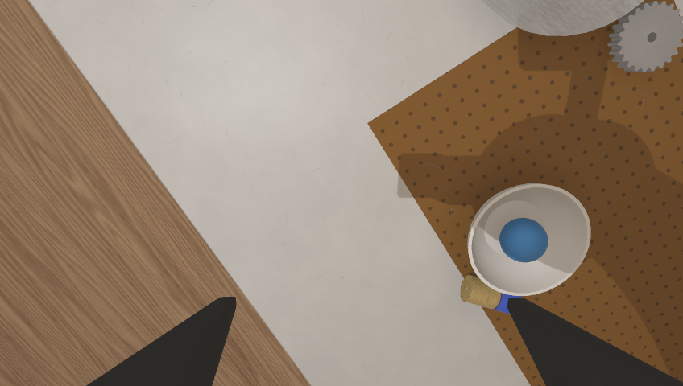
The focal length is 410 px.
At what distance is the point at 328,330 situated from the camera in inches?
16.49

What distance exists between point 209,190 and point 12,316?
162.2 cm

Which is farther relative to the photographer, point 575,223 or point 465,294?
point 465,294

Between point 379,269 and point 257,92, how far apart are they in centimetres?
20.2

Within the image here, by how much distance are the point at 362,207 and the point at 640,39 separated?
264mm

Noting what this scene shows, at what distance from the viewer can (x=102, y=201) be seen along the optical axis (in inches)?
53.64

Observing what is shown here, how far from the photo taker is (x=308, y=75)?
1.131 ft

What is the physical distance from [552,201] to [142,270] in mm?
1422

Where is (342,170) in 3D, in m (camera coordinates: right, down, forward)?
(0.001, -0.020, 0.369)

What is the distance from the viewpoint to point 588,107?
0.353 meters

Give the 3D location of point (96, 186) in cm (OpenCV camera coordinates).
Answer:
(-81.3, -2.0, 134.7)

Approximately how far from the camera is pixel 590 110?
35.4 cm

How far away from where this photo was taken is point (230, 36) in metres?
0.335

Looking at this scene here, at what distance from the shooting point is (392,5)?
0.329 metres

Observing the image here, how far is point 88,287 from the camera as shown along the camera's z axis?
145.7 cm

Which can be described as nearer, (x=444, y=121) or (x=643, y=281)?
(x=444, y=121)

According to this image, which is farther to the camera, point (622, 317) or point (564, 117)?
point (622, 317)
